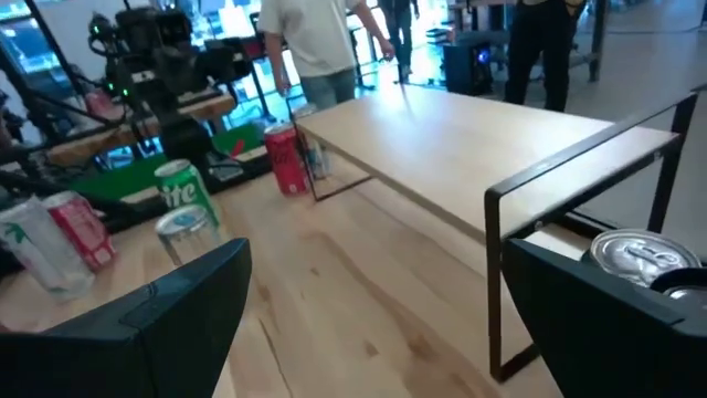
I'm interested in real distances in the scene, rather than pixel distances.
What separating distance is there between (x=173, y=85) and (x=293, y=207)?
0.854ft

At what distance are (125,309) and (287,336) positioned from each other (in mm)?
340

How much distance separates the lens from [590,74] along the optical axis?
10.100 ft

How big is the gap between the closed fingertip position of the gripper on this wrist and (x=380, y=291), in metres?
0.313

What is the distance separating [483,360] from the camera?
31.1 centimetres

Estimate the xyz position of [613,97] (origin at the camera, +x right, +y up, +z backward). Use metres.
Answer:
(1.906, 0.725, -2.602)

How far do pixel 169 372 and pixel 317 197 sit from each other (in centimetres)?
56.9

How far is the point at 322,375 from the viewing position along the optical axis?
1.088 feet

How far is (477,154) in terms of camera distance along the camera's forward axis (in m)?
0.325

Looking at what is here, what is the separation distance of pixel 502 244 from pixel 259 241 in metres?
0.407

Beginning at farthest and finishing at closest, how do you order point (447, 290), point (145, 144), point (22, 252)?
point (145, 144)
point (22, 252)
point (447, 290)

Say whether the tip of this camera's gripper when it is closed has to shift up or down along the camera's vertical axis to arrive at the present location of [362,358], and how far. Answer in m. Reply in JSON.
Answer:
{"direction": "down", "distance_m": 0.134}

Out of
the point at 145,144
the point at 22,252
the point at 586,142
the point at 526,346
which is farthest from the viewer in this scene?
the point at 145,144

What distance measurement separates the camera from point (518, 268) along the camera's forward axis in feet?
0.326

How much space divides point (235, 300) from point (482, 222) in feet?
0.608

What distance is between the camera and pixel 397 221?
520mm

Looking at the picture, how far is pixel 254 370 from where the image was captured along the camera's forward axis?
0.350m

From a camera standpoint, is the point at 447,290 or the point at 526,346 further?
the point at 447,290

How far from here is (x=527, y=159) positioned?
0.297 meters

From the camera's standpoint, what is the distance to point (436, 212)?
0.275m

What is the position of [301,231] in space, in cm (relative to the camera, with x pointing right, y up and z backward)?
(-8.0, -5.3, -55.3)

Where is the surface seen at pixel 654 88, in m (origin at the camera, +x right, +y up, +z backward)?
(2.180, 0.780, -2.572)

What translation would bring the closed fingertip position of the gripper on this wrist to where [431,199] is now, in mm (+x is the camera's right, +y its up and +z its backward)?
(50, 17, -169)

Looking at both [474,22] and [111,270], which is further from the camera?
[474,22]

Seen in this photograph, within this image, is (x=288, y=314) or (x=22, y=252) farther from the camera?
(x=22, y=252)

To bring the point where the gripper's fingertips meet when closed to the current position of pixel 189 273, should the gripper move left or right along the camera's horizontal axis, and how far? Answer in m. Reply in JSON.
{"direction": "left", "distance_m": 0.047}

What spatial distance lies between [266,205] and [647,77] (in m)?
3.344
